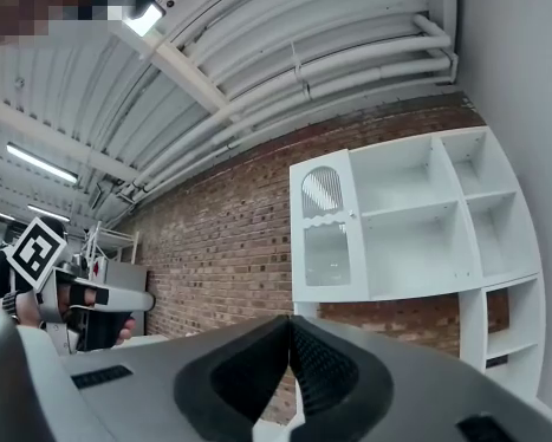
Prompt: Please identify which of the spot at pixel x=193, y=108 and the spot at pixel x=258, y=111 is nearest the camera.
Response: the spot at pixel x=258, y=111

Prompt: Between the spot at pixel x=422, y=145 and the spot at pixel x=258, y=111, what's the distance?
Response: 1133 mm

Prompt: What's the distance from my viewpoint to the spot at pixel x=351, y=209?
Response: 652 mm

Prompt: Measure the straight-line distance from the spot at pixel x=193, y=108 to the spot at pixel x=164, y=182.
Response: 971 mm

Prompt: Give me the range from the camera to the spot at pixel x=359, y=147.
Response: 1061 mm

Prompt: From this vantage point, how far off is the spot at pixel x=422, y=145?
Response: 617 mm

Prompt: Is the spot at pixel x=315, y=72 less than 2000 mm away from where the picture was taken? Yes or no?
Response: yes

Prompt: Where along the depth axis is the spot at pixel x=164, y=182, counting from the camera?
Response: 2064 mm

